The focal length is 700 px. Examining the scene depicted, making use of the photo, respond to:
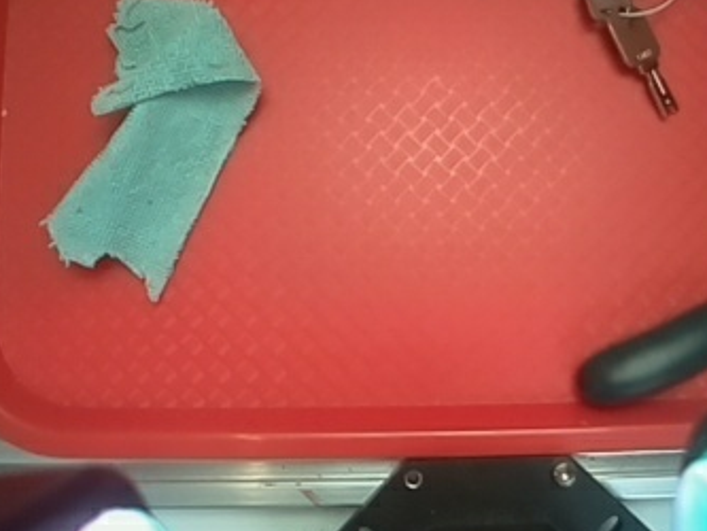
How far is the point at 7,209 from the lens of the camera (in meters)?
0.325

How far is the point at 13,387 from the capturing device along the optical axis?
31.5 centimetres

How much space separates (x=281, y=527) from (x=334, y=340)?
8.5cm

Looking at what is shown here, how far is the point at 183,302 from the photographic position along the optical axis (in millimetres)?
314

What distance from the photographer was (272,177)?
1.031ft

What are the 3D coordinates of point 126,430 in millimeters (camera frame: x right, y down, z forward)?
(-94, 68, 298)

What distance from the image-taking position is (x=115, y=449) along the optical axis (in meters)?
0.298

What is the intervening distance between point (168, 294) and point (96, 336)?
3.7 cm

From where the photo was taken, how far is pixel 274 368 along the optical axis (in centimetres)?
30.7

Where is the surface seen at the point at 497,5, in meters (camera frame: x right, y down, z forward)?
(0.064, -0.118, 0.311)

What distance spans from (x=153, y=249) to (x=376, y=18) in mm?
142

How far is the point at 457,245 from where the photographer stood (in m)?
0.304

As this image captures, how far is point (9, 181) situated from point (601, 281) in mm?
268

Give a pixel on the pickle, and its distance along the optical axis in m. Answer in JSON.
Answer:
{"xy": [665, 355], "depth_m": 0.269}

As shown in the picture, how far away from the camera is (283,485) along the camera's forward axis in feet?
1.012

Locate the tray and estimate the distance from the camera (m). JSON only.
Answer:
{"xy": [423, 391], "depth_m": 0.300}
